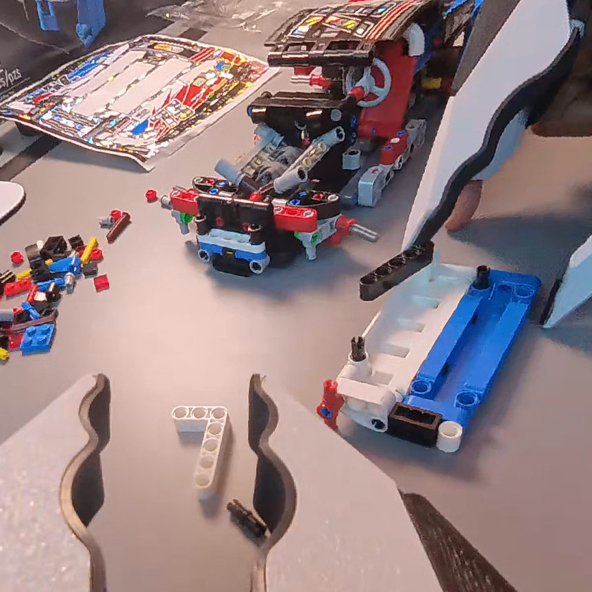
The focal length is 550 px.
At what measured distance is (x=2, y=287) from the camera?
308 millimetres

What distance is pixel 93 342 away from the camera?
266 mm

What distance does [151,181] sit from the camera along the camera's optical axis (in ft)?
1.29

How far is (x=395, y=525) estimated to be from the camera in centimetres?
8.6

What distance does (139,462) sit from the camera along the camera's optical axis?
0.20 meters

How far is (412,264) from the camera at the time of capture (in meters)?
0.25

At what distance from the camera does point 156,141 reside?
0.43 meters

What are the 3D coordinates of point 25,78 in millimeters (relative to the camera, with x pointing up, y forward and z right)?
(196, 538, -260)

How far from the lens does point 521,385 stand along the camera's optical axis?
0.739 feet

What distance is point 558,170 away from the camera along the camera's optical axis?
1.120 feet

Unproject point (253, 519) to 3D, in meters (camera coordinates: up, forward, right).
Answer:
(-0.077, 0.177, -0.015)

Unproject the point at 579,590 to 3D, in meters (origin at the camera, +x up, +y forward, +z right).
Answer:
(-0.086, 0.161, 0.079)
